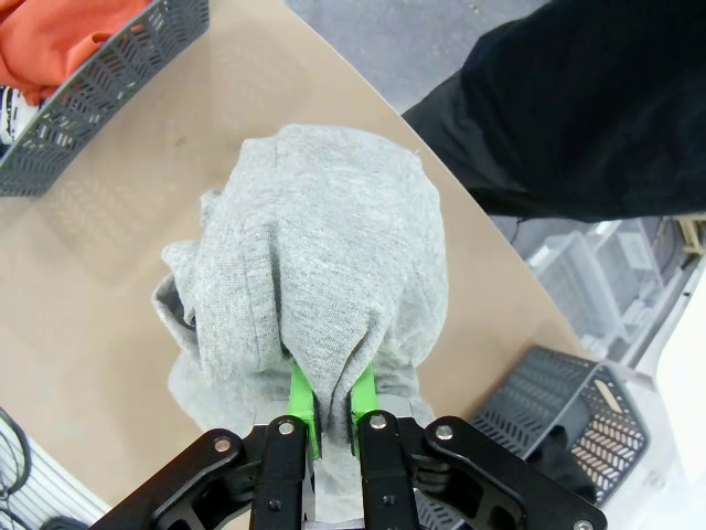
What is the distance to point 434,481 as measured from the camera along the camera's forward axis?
3.77 inches

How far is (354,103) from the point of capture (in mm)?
409

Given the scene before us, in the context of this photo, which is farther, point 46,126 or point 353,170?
point 46,126

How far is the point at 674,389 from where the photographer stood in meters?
0.603

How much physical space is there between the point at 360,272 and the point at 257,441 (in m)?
0.058

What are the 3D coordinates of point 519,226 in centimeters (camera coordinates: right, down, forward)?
(64.8, -18.9, 147.7)

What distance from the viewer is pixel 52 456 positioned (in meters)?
0.366

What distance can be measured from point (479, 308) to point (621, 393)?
0.702 feet

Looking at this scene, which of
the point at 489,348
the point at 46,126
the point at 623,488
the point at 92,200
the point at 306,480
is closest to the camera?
the point at 306,480

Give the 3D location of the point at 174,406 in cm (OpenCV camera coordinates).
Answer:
(-19.8, 14.6, 39.9)

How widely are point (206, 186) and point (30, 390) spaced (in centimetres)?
33.2

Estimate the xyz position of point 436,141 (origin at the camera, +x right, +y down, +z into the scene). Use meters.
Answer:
(0.139, -0.223, 0.639)

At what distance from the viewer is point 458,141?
23.32 inches

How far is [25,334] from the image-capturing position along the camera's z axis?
35.0 centimetres

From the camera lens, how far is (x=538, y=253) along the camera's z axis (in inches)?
57.08

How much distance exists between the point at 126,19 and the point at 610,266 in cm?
190.5

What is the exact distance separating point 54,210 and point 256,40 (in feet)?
0.949

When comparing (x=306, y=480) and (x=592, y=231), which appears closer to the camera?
(x=306, y=480)

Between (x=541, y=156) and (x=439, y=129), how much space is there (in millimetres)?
209

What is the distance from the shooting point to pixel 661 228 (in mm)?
1686

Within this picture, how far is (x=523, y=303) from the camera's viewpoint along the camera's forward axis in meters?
0.479

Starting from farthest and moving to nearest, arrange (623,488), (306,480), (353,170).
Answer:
(623,488)
(353,170)
(306,480)
